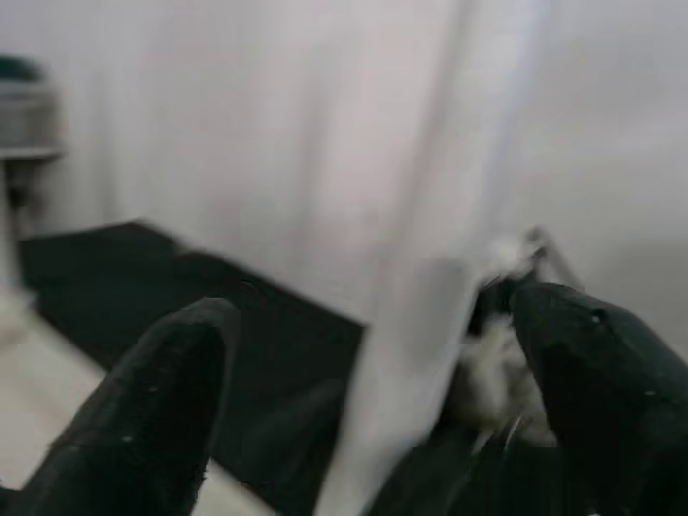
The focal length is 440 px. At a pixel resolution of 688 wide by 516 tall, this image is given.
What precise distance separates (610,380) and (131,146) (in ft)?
2.799

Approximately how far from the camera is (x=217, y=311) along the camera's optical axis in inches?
3.47

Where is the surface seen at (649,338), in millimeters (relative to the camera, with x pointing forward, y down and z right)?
(68, 12, 47)

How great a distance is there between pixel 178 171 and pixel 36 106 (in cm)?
36.6

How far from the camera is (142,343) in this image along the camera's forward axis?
7.7cm

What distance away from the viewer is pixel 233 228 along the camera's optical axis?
716 mm

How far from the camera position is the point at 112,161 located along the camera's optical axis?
0.803 meters

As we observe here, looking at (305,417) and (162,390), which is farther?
(305,417)

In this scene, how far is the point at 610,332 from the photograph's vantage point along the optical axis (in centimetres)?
7.0

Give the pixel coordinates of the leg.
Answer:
(430, 324)

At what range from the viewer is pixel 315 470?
0.385 m

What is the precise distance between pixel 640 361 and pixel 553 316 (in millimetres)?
19

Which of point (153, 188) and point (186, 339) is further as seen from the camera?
point (153, 188)

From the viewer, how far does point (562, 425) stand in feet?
0.260

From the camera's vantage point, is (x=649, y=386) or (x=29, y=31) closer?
(x=649, y=386)

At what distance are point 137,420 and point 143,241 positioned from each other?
81.9cm

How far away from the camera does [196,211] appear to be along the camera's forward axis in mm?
747

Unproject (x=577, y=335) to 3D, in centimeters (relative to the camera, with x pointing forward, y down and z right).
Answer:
(7.5, 1.3, 3.9)
